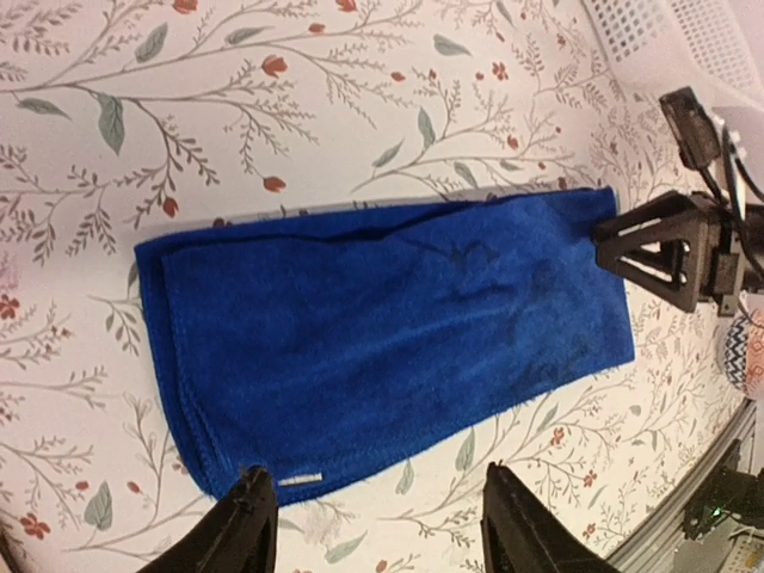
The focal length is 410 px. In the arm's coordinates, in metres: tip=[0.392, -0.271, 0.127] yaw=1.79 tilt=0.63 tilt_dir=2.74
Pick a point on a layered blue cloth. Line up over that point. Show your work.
Layered blue cloth: pixel (325, 345)
Spot straight below the gripper: (290, 393)
Gap right in the picture ≈ 0.018 m
Gap up in the picture ≈ 0.025 m
Picture right, in the arm's axes = (cos(yaw), sin(yaw)) = (cos(1.79), sin(1.79)) = (-0.217, 0.976)
Picture up, in the arm's axes = (-sin(yaw), cos(yaw)) = (-0.976, -0.217)
Move = gap right × picture right + gap up × picture up = 0.018 × (-0.217, 0.976) + 0.025 × (-0.976, -0.217) = (-0.028, 0.012) m
New position = tip + move = (0.392, -0.271) + (-0.028, 0.012) = (0.364, -0.259) m
Distance to move = √((-0.028)² + 0.012²) = 0.030 m
Lined up before moving (within 0.02 m)? 0.030 ≥ 0.02, so no
